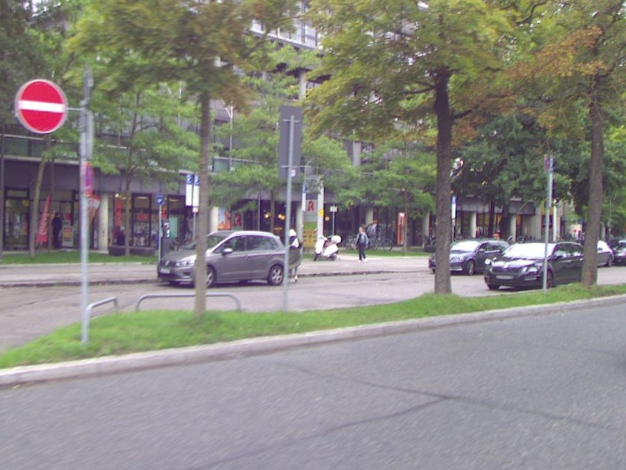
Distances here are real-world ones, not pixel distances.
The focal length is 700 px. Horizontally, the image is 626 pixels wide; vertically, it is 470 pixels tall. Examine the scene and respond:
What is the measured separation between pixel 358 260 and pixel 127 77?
2473cm

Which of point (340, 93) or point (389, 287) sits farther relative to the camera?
point (389, 287)

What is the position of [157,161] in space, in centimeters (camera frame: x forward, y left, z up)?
(2665, 610, 275)

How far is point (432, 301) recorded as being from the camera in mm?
14142

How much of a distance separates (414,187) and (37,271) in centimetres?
2457

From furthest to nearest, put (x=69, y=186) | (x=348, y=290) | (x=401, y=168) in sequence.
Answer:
(x=401, y=168) > (x=69, y=186) > (x=348, y=290)

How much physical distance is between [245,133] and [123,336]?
80.3 feet

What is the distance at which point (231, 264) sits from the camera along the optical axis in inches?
782

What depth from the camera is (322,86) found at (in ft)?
48.9

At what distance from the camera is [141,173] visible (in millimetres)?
30932

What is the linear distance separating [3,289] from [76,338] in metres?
9.68

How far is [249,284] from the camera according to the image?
2117 cm

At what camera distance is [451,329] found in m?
12.1

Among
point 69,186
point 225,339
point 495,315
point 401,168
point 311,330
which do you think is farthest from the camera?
point 401,168

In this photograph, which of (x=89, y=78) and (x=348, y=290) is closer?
(x=89, y=78)

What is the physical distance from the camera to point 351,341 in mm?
10750

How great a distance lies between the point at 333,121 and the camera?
544 inches

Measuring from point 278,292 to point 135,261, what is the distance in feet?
28.8

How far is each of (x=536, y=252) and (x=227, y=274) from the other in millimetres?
10076

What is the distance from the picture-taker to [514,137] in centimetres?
4428

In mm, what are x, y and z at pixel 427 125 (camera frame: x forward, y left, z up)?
(15143, -2368, 2213)

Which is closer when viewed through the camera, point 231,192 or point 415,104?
point 415,104

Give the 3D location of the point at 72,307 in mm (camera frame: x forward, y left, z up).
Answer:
(13646, 4889, -1422)
